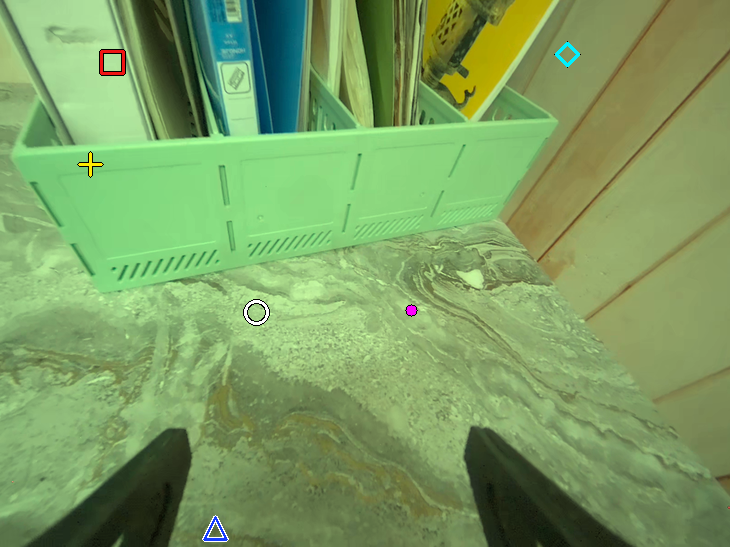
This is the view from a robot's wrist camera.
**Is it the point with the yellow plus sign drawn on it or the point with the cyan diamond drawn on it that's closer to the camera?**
Of the point with the yellow plus sign drawn on it and the point with the cyan diamond drawn on it, nearest the camera position is the point with the yellow plus sign drawn on it.

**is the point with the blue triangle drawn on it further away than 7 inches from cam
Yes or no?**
no

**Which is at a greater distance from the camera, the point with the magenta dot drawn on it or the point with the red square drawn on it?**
Between the point with the magenta dot drawn on it and the point with the red square drawn on it, the object deeper in the scene is the point with the magenta dot drawn on it.

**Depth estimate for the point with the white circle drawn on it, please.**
The z-distance from the camera to the point with the white circle drawn on it is 8 inches.

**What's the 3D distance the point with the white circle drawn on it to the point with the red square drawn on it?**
A string stretched from the point with the white circle drawn on it to the point with the red square drawn on it would measure 6 inches.

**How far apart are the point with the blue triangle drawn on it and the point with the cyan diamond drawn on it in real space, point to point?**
The point with the cyan diamond drawn on it lies at a distance from the point with the blue triangle drawn on it of about 17 inches.

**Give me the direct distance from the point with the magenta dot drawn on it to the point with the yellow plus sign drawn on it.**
The estimated distance from the point with the yellow plus sign drawn on it to the point with the magenta dot drawn on it is 8 inches.

